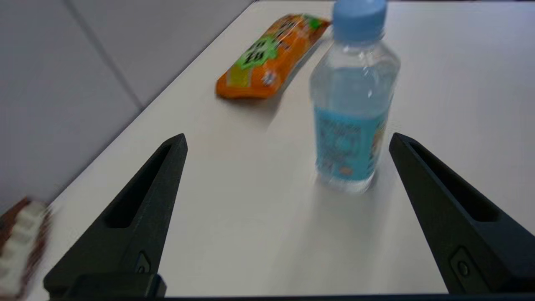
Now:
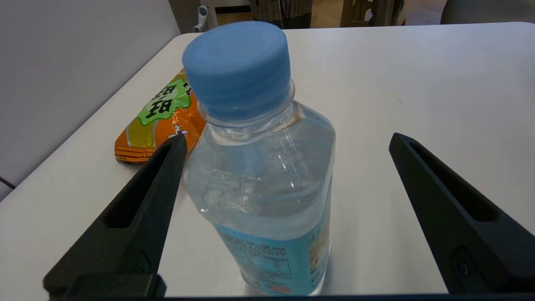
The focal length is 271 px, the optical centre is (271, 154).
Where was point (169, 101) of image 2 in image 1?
[262, 52]
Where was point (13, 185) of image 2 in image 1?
[142, 107]
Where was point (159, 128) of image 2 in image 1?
[254, 72]
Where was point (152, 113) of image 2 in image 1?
[248, 61]
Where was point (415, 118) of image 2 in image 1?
[461, 82]
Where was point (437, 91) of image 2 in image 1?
[487, 61]
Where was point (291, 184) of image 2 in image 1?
[374, 84]
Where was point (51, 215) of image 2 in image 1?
[172, 130]
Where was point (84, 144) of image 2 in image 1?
[187, 84]
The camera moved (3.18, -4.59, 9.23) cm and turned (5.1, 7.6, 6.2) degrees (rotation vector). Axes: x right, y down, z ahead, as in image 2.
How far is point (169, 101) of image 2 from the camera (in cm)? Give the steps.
In image 1: (262, 52)
Lens distortion: small
With the camera's turn undone = (262, 52) rotated by (-5.1, -7.6, -6.2) degrees = (217, 81)
Parallax in x = 217 - 169 = 48 px
Pixels from centre = 217 - 271 = -54 px
Depth = (focal length · move right - pixels from centre · move ahead) / parallax = (271 · 3.18 - (-54) · 9.23) / 48 = (861.78 - (-498.42)) / 48 = 1360.2 / 48 = 28.3 cm
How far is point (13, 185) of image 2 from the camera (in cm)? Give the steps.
In image 1: (142, 107)
Lens distortion: small
With the camera's turn undone = (142, 107) rotated by (-5.1, -7.6, -6.2) degrees = (93, 146)
Parallax in x = 93 - 13 = 80 px
Pixels from centre = 93 - 271 = -178 px
Depth = (focal length · move right - pixels from centre · move ahead) / parallax = (271 · 3.18 - (-178) · 9.23) / 80 = (861.78 - (-1642.94)) / 80 = 2504.72 / 80 = 31.3 cm
